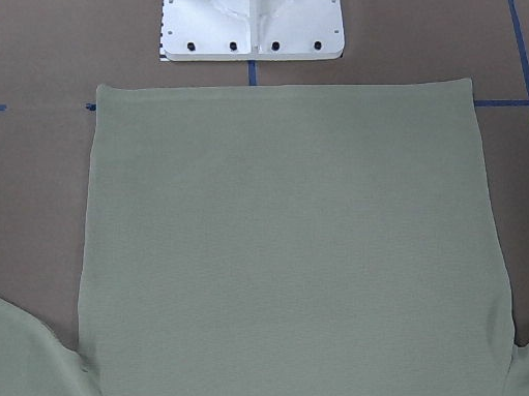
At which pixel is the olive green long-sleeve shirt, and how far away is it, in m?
(296, 325), 0.860 m
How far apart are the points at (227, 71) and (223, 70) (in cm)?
0.6
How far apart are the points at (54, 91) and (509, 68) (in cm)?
65.3
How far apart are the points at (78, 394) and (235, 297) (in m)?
0.21
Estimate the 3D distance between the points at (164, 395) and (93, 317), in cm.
13.0
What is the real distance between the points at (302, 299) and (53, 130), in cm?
41.7
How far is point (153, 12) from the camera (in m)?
1.06
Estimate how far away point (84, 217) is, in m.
0.91
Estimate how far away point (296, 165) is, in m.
0.96
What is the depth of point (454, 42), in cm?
106.2
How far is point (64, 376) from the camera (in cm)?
81.8
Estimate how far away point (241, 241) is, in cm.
90.0
